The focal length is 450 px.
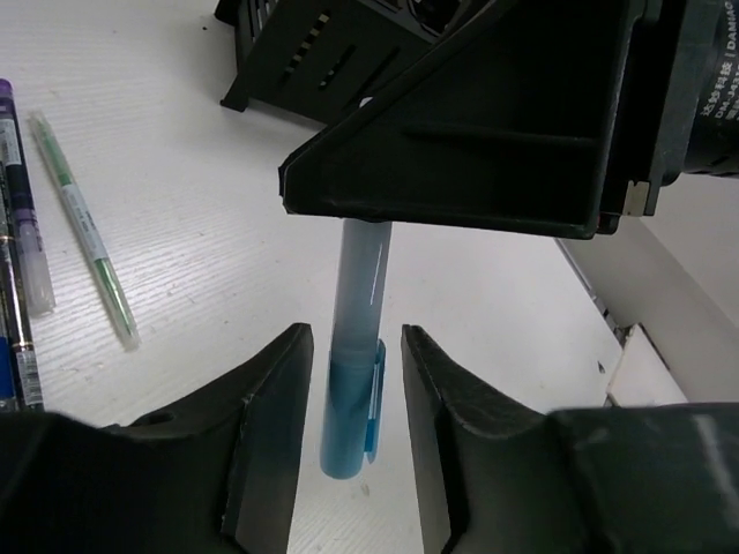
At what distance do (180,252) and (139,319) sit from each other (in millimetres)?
53

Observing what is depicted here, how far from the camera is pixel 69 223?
258 mm

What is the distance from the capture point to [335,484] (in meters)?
0.297

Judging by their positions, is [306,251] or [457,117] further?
[306,251]

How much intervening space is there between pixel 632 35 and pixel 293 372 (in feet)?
0.400

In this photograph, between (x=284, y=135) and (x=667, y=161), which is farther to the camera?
(x=284, y=135)

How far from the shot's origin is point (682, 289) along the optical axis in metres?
0.641

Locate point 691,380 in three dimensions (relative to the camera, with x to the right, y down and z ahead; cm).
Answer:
(48.3, 14.7, 67.9)

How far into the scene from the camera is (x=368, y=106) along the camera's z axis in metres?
0.112

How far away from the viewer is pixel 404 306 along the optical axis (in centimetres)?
40.1

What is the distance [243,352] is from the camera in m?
0.292

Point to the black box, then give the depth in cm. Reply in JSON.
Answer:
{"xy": [303, 59], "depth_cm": 33.1}

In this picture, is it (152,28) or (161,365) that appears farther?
(152,28)

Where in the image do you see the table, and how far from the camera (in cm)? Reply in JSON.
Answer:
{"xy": [209, 266], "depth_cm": 30.1}

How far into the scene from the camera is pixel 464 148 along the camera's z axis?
11.4 centimetres

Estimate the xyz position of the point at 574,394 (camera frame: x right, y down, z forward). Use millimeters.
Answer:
(231, 127, 515)

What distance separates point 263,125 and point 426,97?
0.301m

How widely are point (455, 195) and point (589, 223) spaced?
0.034m

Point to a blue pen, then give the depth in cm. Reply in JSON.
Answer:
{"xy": [352, 394], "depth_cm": 14.0}

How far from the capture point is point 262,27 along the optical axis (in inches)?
11.97
